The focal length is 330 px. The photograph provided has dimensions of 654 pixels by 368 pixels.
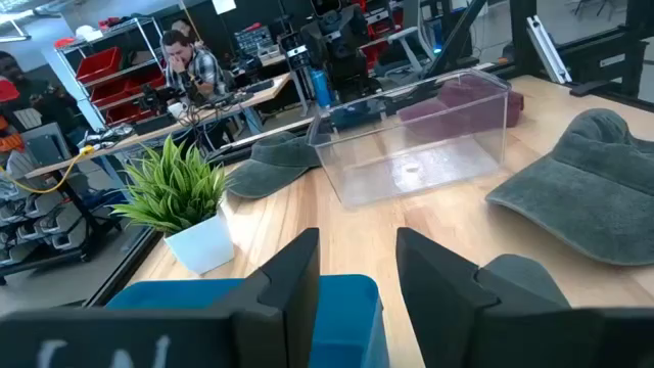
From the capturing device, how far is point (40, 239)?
2880 mm

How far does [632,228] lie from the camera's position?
0.254 meters

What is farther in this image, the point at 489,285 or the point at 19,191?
the point at 19,191

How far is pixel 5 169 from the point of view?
94.28 inches

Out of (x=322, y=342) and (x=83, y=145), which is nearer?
(x=322, y=342)

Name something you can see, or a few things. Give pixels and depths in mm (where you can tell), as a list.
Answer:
- small potted plant (179, 189): 374 mm
- clear plastic container (419, 153)

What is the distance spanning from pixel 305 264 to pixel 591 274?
0.279m

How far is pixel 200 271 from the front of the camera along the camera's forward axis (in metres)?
0.419

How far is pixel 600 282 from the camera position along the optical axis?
248mm

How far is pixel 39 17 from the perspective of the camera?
405.3 cm

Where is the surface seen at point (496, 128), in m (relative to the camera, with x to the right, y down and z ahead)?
(0.190, -0.068, 0.376)

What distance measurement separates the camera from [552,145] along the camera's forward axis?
0.424m

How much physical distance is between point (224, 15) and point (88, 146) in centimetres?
267.6

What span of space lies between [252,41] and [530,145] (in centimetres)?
449.8

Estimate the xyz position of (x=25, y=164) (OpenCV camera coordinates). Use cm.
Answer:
(-224.8, -17.4, 241.5)

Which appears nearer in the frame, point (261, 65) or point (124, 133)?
point (124, 133)

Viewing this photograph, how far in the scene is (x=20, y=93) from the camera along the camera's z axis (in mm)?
2411

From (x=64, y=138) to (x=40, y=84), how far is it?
1.893 feet
